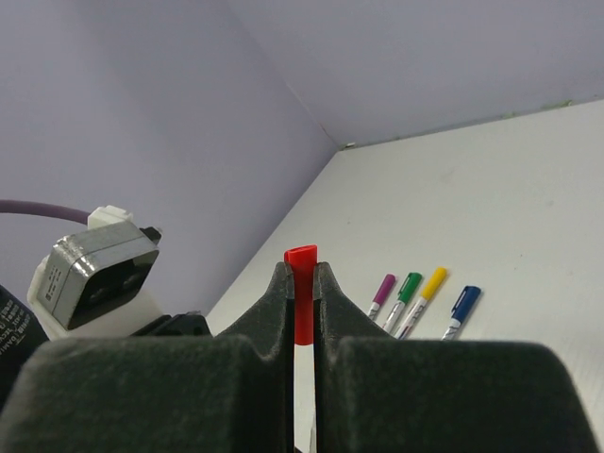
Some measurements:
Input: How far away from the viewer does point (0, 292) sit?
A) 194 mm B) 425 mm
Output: A
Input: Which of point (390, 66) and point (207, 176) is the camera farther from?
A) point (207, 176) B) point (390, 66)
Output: A
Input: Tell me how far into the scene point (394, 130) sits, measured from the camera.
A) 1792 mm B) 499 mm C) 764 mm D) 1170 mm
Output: C
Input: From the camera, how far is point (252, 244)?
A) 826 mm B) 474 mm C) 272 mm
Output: A
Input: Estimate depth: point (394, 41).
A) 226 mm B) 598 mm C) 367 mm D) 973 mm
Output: B
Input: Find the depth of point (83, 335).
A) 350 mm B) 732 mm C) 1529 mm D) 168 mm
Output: D
